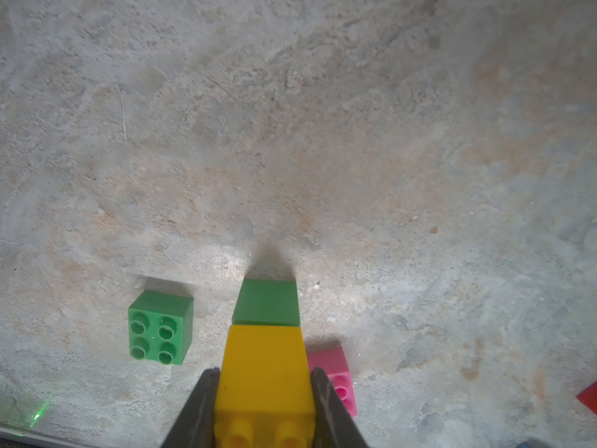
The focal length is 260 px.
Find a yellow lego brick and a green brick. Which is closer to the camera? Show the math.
Yellow lego brick: at (263, 405), depth ≈ 7.2 cm
Green brick: at (159, 313), depth ≈ 14.7 cm
Comparison: 7.2 < 14.7
Closer to the camera: yellow lego brick
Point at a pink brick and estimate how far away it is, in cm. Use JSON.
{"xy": [329, 359], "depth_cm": 16.1}
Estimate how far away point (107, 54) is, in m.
0.129
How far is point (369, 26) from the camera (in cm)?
11.6
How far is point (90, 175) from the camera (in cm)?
14.8
